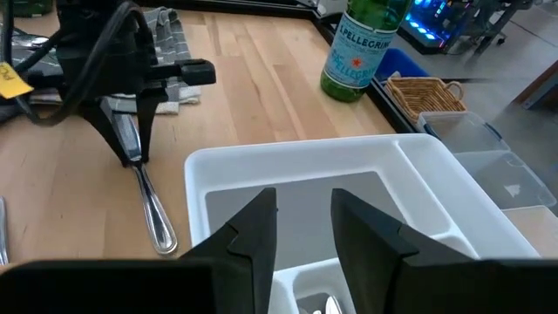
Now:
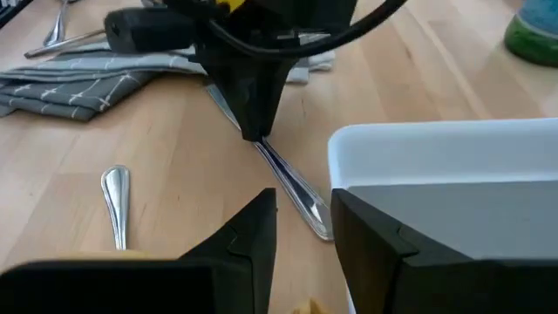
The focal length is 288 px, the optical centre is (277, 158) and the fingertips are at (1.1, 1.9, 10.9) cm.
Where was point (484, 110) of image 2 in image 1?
[303, 133]
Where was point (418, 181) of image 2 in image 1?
[255, 185]
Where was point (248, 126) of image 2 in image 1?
[124, 151]
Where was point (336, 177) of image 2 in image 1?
[192, 188]
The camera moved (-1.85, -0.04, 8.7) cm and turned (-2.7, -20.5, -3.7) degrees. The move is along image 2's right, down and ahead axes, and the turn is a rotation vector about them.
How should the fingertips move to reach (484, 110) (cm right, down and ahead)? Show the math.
Match in image 1: (303, 133)
Lens distortion: small
Without the rotation = (303, 133) rotated by (2.7, 20.5, 3.7) degrees = (418, 121)
Disparity in x = 418 - 484 = -66 px
Pixels from centre = 418 - 277 = 141 px
Depth = (focal length × move right - pixels from centre × move ahead) / disparity = (288 × (-1.85) - 141 × 8.7) / (-66) = (-532.8 - 1226.7) / (-66) = -1759.5 / (-66) = 26.7 cm
Right of the camera ≈ 19.5 cm
Down from the camera ≈ -4.6 cm
From the fingertips = (right, down, depth) - fingertips = (19.5, -4.6, 26.7) - (1.1, 1.9, 10.9) = (18.4, -6.5, 15.8) cm
Would the fingertips close on that exact spot? no
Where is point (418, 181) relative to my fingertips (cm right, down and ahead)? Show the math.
Match in image 1: (255, 185)
Lens distortion: small
Without the rotation = (255, 185) rotated by (2.7, 20.5, 3.7) degrees = (359, 174)
Disparity in x = 359 - 418 = -59 px
Pixels from centre = 359 - 277 = 82 px
Depth = (focal length × move right - pixels from centre × move ahead) / disparity = (288 × (-1.85) - 82 × 8.7) / (-59) = (-532.8 - 713.4) / (-59) = -1246.2 / (-59) = 21.1 cm
Right of the camera = (x - centre x) × depth / focal length = (418 - 277) × 21.1 / 288 = 10.3 cm
Down from the camera = (y - centre y) × depth / focal length = (181 - 158) × 21.1 / 288 = 1.7 cm
From the fingertips = (right, down, depth) - fingertips = (10.3, 1.7, 21.1) - (1.1, 1.9, 10.9) = (9.2, -0.2, 10.2) cm
Would the fingertips close on that exact spot? no
